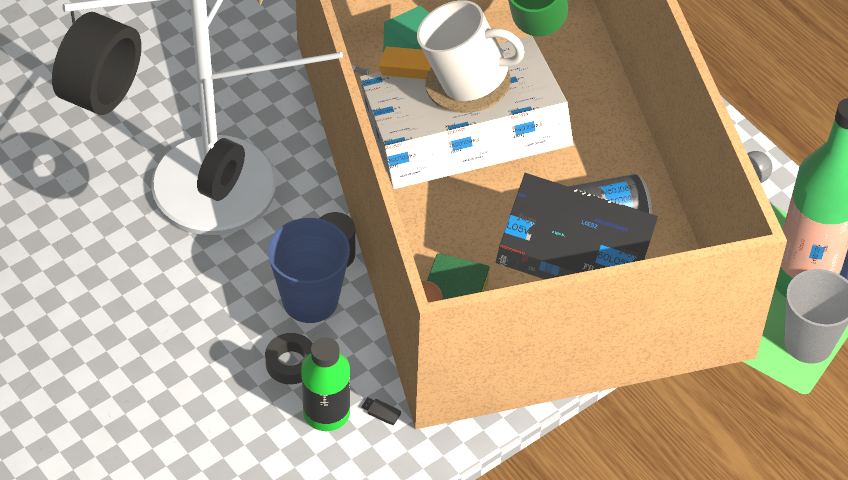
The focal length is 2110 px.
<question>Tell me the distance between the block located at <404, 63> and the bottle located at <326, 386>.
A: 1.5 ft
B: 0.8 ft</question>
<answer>A</answer>
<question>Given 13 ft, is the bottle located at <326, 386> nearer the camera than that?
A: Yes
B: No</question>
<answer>A</answer>
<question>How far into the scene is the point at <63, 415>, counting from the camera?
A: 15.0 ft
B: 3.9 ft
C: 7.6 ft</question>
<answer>C</answer>
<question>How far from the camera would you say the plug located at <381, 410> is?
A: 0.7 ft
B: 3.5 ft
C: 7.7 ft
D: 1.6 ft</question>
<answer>C</answer>
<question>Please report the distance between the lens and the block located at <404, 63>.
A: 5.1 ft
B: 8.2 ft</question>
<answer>B</answer>
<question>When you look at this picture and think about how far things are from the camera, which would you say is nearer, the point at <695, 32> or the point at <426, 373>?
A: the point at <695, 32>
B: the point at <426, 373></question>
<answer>B</answer>
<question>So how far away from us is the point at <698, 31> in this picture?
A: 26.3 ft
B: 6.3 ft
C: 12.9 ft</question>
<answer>C</answer>
